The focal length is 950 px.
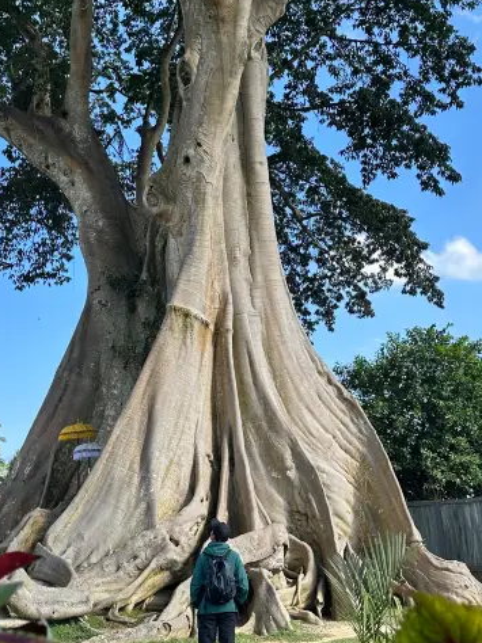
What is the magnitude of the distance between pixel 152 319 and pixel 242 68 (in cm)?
310

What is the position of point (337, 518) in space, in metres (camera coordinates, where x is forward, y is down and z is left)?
(9.87, 2.01, -0.98)

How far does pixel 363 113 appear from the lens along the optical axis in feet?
52.8

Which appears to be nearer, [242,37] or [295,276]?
[242,37]

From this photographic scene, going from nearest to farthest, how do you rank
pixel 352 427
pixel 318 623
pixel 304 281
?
pixel 318 623, pixel 352 427, pixel 304 281

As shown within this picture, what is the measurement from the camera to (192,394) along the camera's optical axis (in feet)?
32.4

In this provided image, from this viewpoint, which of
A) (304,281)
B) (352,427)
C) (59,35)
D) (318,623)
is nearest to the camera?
(318,623)

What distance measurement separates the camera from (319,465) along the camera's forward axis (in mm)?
10041

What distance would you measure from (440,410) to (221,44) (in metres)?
10.4

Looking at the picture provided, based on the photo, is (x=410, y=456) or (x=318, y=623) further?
(x=410, y=456)

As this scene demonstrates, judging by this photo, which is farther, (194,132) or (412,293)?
(412,293)

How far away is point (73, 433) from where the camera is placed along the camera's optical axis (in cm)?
1071

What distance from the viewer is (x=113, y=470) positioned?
30.4ft

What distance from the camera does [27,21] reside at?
13498 mm

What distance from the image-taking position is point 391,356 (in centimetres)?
1984

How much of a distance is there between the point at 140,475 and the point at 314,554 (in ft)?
6.59

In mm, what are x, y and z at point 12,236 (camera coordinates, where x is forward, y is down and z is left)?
(17222, -1552, 4169)

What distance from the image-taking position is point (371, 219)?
1638 cm

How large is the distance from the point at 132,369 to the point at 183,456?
2.02 meters

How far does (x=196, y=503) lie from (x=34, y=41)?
740 centimetres

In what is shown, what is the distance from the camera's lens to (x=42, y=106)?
12.8 meters

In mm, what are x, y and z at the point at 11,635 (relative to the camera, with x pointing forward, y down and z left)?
(768, 250, 183)

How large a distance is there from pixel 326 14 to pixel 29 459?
9.08 metres
